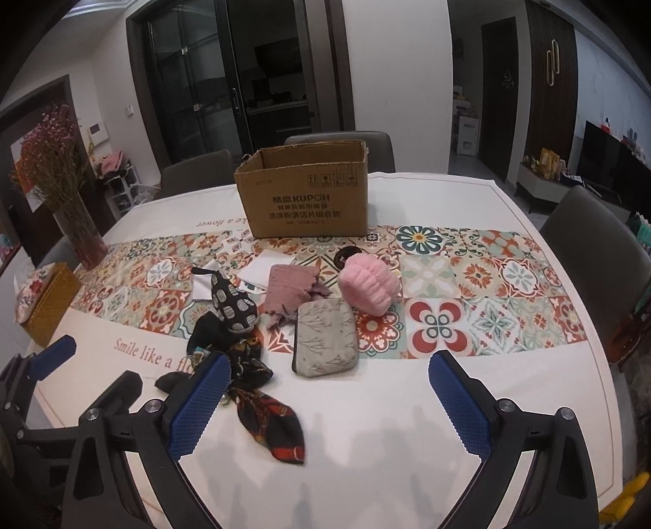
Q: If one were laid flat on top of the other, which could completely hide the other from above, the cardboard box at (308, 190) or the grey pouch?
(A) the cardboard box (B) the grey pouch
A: A
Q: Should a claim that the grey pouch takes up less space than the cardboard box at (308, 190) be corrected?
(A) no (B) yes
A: A
